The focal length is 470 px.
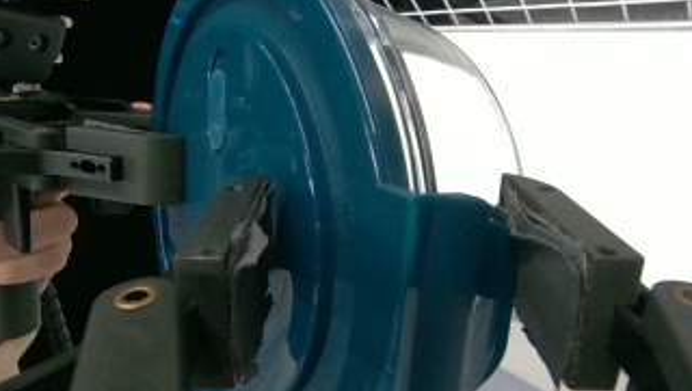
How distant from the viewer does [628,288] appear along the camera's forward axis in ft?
0.218

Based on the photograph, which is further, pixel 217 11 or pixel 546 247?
pixel 217 11

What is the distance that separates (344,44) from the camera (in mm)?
78

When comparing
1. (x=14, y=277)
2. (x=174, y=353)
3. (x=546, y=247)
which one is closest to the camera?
(x=174, y=353)

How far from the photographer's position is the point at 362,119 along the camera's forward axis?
76 millimetres

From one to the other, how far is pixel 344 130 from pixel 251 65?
0.130ft

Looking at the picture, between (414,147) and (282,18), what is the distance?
4.3cm

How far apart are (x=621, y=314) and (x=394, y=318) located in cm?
3.2

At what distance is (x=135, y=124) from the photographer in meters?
0.214

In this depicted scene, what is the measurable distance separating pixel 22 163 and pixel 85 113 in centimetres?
6.6

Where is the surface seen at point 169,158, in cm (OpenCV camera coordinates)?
(-6.2, -1.3, 16.5)

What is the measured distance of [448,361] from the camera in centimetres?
7.4

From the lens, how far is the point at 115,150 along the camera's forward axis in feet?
0.499

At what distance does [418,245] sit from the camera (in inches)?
2.69

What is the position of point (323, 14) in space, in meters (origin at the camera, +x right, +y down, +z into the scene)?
(-0.004, -0.032, 0.082)

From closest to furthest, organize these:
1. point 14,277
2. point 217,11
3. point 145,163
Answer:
point 217,11 → point 145,163 → point 14,277

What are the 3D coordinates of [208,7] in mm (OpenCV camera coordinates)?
(-41, -57, 140)

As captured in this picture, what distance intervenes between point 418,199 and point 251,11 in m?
0.068

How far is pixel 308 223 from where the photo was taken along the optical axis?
0.290 feet

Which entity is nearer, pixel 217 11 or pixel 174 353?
pixel 174 353

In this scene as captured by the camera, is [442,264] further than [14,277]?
No

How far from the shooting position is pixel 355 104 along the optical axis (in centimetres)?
7.7
